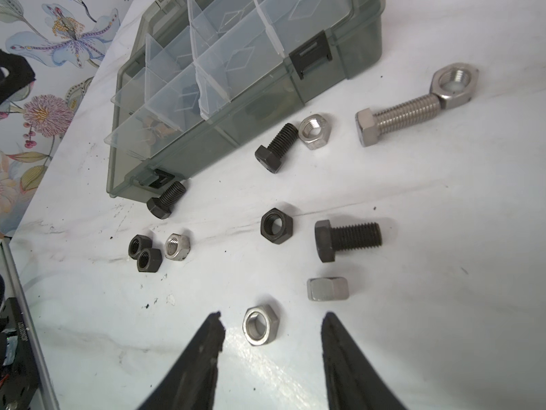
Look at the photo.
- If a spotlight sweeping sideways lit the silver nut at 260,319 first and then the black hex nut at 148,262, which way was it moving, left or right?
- left
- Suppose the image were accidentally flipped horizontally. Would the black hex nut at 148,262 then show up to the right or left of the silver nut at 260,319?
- right
